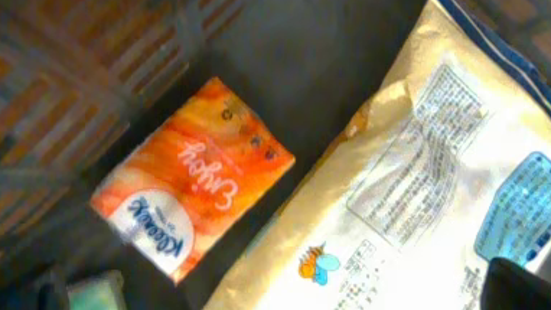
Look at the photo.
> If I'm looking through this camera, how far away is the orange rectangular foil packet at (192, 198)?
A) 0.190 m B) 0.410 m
A) 0.190 m
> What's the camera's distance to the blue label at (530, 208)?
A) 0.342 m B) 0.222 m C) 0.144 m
B) 0.222 m
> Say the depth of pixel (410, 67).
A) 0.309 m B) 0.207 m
B) 0.207 m
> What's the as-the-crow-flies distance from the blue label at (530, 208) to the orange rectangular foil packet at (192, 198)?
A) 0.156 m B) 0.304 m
A) 0.156 m
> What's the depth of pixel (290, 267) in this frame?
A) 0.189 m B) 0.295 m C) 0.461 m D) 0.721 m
A) 0.189 m
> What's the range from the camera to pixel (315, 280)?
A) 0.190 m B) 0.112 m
A) 0.190 m
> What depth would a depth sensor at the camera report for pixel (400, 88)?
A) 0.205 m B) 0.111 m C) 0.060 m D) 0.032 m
A) 0.205 m
